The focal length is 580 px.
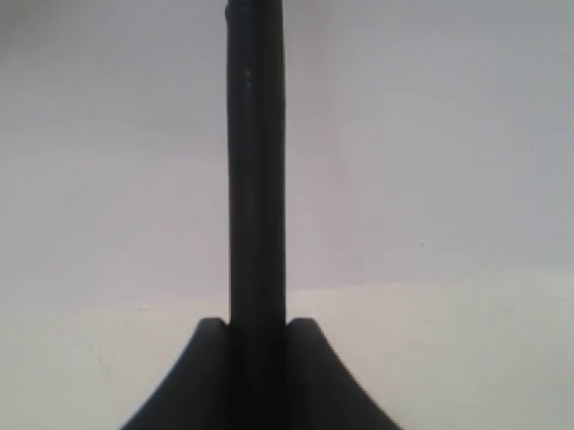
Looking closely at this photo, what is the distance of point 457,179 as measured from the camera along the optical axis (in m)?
0.20

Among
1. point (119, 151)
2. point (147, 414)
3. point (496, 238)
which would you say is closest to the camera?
point (147, 414)

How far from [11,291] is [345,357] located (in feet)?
0.39

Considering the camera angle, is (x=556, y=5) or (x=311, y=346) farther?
(x=556, y=5)

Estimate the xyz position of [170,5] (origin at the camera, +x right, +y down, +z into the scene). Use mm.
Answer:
(-34, -61, 166)

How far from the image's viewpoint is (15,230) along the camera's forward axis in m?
0.18

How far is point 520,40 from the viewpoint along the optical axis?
18.5 centimetres

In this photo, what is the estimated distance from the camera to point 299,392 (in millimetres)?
93

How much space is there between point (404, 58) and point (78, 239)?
118 millimetres

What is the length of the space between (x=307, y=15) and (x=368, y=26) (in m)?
0.02

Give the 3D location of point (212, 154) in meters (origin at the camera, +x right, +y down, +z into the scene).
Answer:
(-0.023, -0.019, 0.182)

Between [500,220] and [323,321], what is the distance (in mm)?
70

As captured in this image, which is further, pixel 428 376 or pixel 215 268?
pixel 428 376

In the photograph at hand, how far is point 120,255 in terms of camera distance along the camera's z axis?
0.616ft

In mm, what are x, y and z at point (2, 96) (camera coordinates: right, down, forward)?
(-84, -35, 167)

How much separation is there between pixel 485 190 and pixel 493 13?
0.185ft

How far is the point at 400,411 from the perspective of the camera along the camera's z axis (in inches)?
8.90

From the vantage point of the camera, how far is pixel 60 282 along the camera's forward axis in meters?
0.19

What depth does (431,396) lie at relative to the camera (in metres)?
0.23

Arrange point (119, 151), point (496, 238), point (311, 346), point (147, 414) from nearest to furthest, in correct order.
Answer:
point (147, 414) < point (311, 346) < point (119, 151) < point (496, 238)

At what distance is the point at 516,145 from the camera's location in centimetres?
19.6

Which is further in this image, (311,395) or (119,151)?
(119,151)
